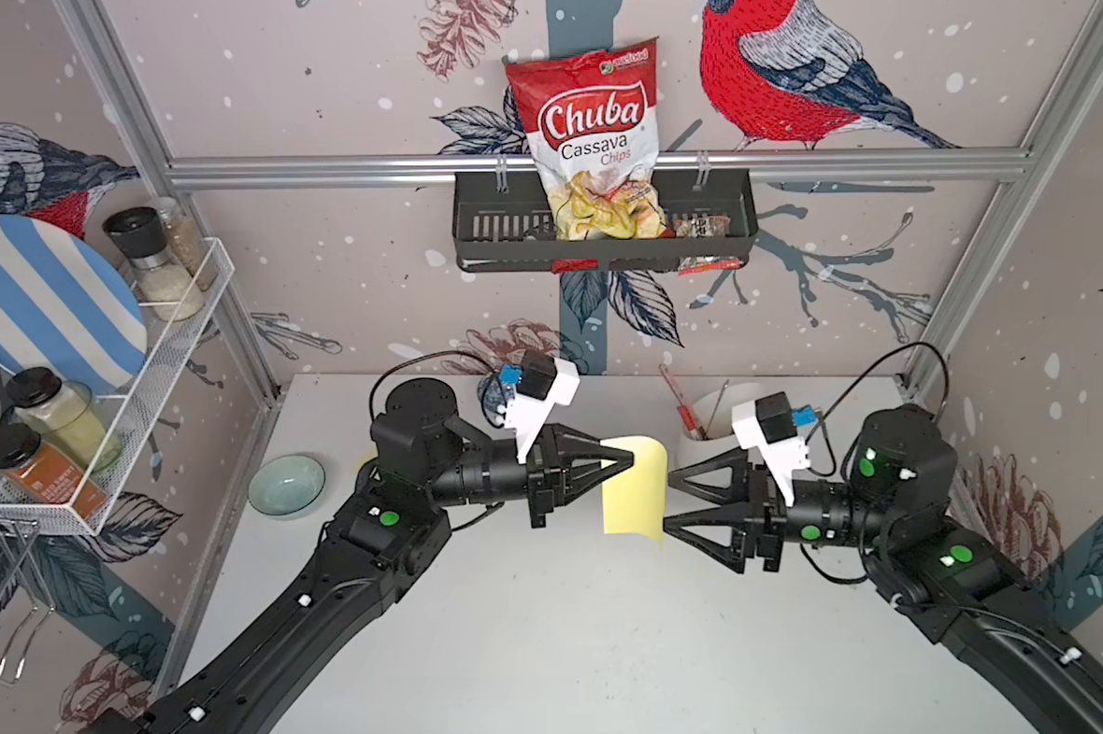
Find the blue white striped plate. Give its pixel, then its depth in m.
(21, 294), 0.706 m
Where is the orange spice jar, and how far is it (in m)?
(17, 452), 0.599 m
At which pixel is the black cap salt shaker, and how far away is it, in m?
(141, 236), 0.797 m
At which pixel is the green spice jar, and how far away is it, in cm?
(61, 411), 65.2 cm
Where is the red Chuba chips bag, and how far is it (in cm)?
(588, 113), 80.9 cm
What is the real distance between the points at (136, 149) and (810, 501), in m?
0.95
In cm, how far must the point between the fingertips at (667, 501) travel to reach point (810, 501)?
12.5
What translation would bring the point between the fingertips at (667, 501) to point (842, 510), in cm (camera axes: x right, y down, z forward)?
13.9, 0.3, -5.7
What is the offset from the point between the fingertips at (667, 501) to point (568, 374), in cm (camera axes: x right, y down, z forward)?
-9.4, -11.2, -6.5
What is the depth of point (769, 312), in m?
1.20
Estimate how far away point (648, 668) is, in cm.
90.2
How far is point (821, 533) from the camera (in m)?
0.58
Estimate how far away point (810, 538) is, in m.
0.59
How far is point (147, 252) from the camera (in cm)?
81.0
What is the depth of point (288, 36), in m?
0.84
